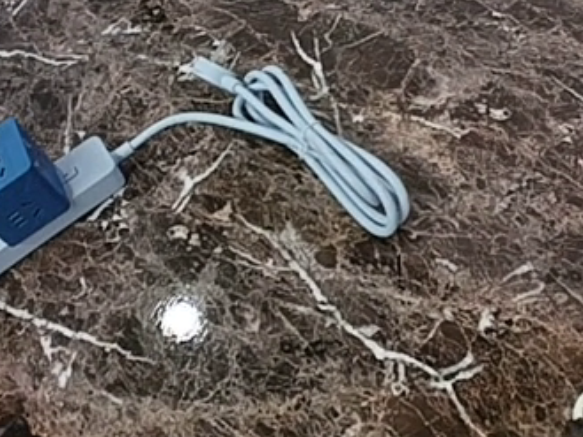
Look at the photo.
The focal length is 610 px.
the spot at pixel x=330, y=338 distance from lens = 38.6 cm.
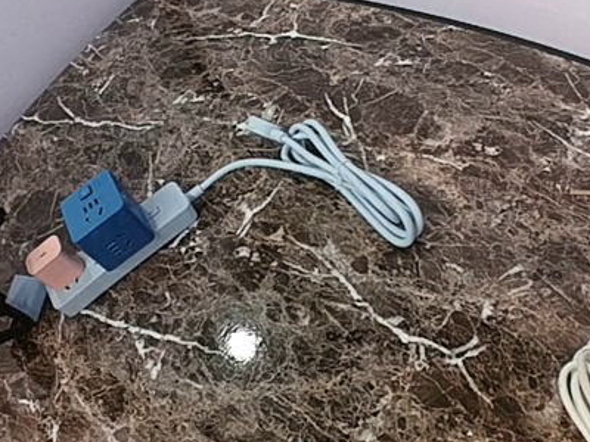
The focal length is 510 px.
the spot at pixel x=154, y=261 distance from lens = 48.8 cm.
